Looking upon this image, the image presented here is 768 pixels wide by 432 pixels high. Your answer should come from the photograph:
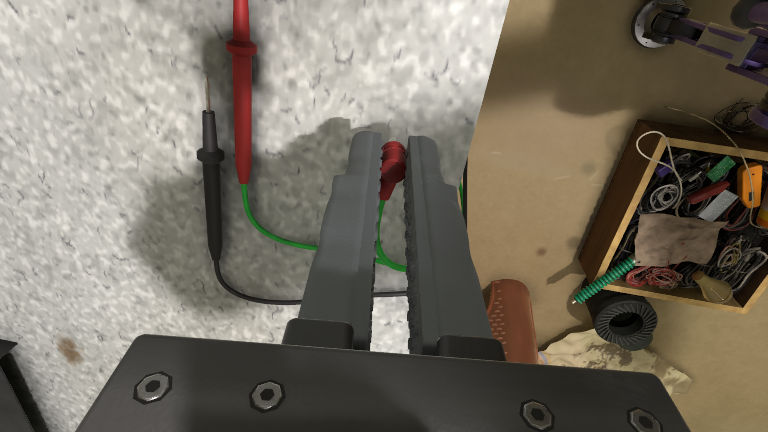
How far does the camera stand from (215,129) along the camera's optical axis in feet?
0.722

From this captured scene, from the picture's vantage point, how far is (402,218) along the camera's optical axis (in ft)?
0.785

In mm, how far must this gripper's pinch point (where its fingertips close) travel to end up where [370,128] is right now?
54

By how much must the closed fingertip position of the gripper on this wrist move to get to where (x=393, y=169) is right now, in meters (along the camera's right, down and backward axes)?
(0.000, 0.008, 0.013)

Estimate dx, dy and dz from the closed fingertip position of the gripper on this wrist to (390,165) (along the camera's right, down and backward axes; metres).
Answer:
(-0.001, 0.007, 0.014)

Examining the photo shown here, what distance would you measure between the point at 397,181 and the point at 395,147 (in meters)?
0.014

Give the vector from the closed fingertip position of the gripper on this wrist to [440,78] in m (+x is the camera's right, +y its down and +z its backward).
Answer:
(0.023, -0.041, -0.032)

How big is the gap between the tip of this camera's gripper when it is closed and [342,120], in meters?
0.061

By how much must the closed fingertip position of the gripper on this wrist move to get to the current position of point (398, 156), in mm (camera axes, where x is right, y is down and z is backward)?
(2, 3, 12)

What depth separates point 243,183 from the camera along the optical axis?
0.769ft

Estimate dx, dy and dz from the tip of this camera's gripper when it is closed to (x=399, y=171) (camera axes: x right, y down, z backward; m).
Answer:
(0.002, 0.009, 0.013)

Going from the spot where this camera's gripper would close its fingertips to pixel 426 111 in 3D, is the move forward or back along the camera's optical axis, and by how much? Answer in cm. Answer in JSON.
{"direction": "forward", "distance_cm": 4.1}

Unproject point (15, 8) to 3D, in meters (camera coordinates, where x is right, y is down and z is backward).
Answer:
(-0.187, -0.105, -0.211)

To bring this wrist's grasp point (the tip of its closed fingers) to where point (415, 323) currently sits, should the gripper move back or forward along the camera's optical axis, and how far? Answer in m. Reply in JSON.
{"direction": "back", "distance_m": 0.080}

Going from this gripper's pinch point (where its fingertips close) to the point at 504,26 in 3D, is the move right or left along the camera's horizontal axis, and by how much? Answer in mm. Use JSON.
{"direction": "right", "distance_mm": 243}

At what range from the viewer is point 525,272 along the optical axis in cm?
113.4

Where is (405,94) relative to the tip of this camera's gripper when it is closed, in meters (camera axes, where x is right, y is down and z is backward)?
(0.007, -0.035, -0.038)

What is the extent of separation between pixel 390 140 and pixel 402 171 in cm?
2.7

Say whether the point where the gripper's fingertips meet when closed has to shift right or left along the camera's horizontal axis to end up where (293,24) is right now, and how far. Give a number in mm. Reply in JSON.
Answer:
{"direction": "left", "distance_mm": 46}
